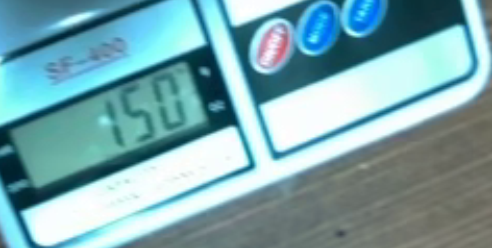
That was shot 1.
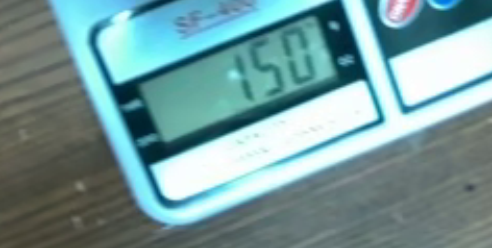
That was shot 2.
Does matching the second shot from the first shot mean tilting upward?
no
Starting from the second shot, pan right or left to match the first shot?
right
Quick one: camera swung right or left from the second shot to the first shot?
right
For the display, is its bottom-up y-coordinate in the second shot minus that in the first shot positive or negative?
positive
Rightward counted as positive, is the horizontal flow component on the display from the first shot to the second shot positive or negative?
positive
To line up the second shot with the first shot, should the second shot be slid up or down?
down
